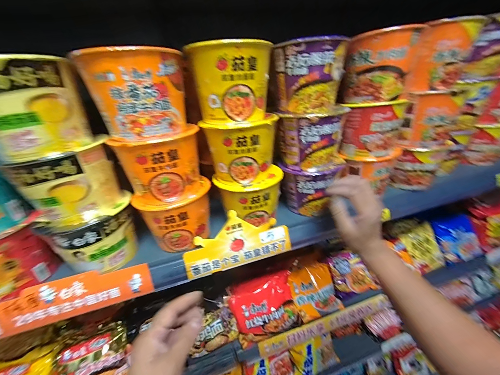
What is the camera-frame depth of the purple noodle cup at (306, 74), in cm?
35.7
